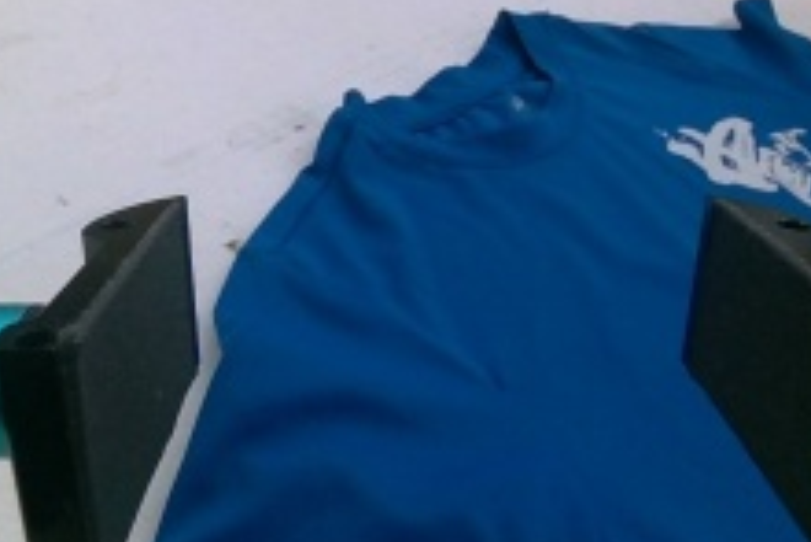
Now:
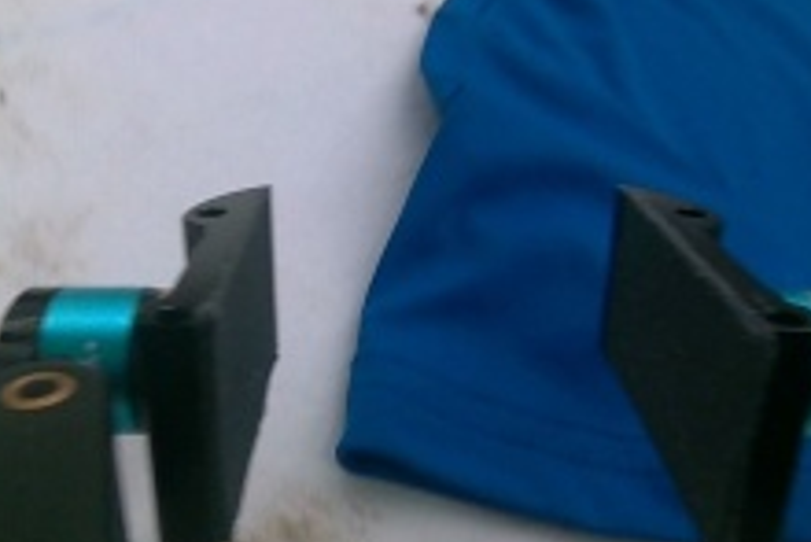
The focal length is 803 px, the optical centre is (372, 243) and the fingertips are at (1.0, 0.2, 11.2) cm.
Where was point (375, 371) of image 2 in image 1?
out of view
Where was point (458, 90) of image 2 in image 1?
[249, 329]
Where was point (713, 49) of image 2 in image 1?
[500, 247]
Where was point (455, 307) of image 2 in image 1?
out of view
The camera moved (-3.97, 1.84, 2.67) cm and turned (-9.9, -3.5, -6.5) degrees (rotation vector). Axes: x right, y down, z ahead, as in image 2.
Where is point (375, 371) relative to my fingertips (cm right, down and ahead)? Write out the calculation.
In image 1: out of view, so can't triangulate
Depth by eye: about 14.8 cm
Right of the camera = (x - centre x) * depth / focal length = (375 - 372) * 14.8 / 803 = 0.1 cm
Down from the camera = (y - centre y) * depth / focal length = (371 - 243) * 14.8 / 803 = 2.4 cm
From the fingertips = (right, down, depth) - fingertips = (0.1, 2.4, 14.8) - (1.0, 0.2, 11.2) = (-0.9, 2.2, 3.6) cm
Between the fingers? no
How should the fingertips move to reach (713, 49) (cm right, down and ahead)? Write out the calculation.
In image 1: (500, 247)
Lens distortion: small
Without the rotation = (500, 247) rotated by (9.9, 3.5, 6.5) degrees = (560, 124)
Disparity in x = 560 - 713 = -153 px
Pixels from centre = 560 - 372 = 188 px
Depth = (focal length * move right - pixels from centre * move ahead) / disparity = (803 * (-3.97) - 188 * 2.67) / (-153) = (-3187.91 - 501.96) / (-153) = -3689.87 / (-153) = 24.1 cm
Right of the camera = (x - centre x) * depth / focal length = (713 - 372) * 24.1 / 803 = 10.2 cm
Down from the camera = (y - centre y) * depth / focal length = (49 - 243) * 24.1 / 803 = -5.8 cm
From the fingertips = (right, down, depth) - fingertips = (10.2, -5.8, 24.1) - (1.0, 0.2, 11.2) = (9.2, -6.0, 12.9) cm
Between the fingers? no
